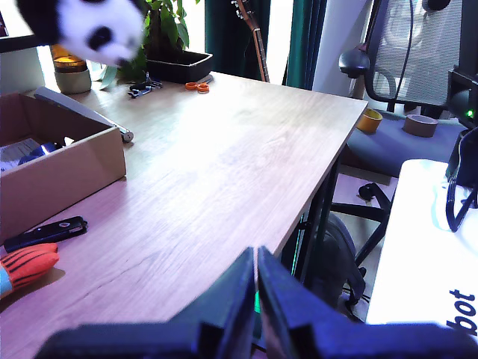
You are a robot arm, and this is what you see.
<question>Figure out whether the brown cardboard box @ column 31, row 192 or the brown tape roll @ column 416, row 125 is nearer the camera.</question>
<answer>brown cardboard box</answer>
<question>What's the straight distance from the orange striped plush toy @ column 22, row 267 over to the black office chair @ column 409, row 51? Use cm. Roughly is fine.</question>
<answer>129</answer>
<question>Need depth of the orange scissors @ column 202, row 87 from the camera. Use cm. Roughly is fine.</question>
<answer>73</answer>
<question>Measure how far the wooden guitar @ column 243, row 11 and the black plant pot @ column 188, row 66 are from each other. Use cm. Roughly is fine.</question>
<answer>43</answer>
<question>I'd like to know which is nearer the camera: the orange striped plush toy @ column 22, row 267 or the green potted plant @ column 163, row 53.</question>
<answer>orange striped plush toy</answer>
